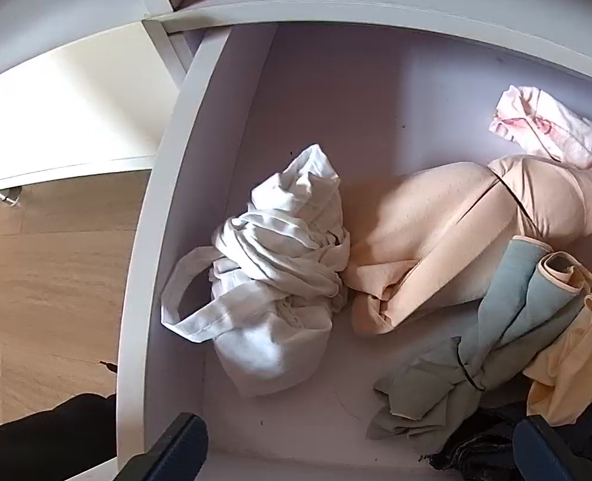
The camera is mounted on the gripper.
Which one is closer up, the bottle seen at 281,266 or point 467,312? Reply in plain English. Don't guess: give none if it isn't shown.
none
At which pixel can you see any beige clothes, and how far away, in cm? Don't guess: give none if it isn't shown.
459,238, 16.7 centimetres
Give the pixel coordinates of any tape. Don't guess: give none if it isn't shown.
none
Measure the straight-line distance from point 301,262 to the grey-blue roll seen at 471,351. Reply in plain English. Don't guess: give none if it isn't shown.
roughly 9.4 centimetres
